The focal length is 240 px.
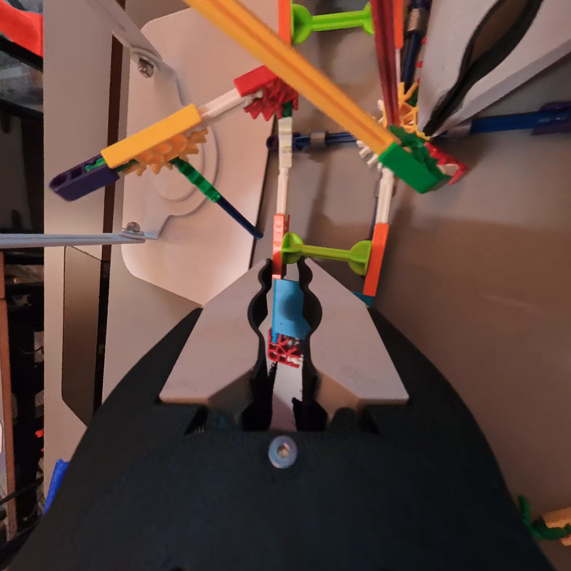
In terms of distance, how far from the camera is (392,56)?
0.08m

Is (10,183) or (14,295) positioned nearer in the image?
(10,183)

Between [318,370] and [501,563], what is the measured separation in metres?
0.04

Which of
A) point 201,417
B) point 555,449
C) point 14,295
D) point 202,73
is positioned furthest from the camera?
point 14,295

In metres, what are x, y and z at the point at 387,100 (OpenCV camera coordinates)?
(0.041, -0.075, 0.097)

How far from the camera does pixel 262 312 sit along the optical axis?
10.7cm

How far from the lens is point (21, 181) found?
2.897 ft

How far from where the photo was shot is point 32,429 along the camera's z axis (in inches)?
60.30

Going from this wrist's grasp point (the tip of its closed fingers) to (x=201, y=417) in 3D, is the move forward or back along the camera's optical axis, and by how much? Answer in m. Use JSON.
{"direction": "back", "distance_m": 0.090}

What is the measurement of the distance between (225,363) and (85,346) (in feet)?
1.20

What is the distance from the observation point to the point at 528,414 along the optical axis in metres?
0.12

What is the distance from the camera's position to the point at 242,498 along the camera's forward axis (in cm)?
4.3

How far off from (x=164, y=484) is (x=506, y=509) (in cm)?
6.4

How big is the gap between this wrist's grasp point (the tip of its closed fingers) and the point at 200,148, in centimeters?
11.9

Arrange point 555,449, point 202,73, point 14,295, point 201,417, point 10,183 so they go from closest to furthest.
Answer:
1. point 201,417
2. point 555,449
3. point 202,73
4. point 10,183
5. point 14,295

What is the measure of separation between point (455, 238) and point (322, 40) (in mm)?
142

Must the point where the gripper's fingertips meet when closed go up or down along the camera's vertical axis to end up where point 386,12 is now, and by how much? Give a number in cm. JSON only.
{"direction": "up", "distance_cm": 5.8}

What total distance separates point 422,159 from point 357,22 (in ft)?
0.35

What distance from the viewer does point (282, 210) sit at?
0.433 ft

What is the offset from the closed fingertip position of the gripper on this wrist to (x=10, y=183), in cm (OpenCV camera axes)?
(-98.6, -34.9, 70.8)

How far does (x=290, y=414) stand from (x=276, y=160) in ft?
0.61

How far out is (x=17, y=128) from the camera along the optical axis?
0.86m

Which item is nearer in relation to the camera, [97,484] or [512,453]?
[97,484]

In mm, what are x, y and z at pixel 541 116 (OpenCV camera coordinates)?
(108, -71, 101)

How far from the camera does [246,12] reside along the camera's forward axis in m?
0.05

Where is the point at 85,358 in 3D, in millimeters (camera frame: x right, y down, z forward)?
(-278, 102, 333)

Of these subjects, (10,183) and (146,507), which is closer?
(146,507)
